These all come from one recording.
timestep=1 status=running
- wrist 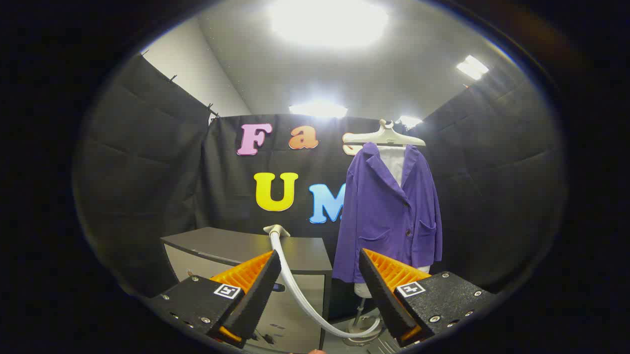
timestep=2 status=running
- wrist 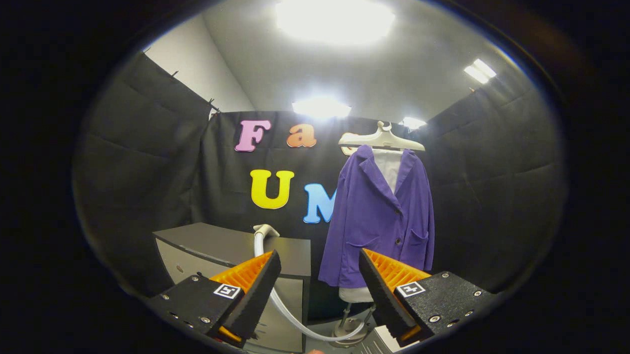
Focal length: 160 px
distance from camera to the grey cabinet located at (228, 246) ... 41.8 cm
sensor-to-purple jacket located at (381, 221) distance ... 50.9 cm
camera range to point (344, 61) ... 149.6 cm
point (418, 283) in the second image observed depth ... 5.9 cm
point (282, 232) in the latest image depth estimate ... 100.1 cm
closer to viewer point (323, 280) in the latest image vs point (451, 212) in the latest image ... point (323, 280) in the latest image
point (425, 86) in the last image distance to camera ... 160.7 cm
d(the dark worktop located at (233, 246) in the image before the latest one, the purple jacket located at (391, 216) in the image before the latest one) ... 53.9 cm
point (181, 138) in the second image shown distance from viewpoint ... 84.4 cm
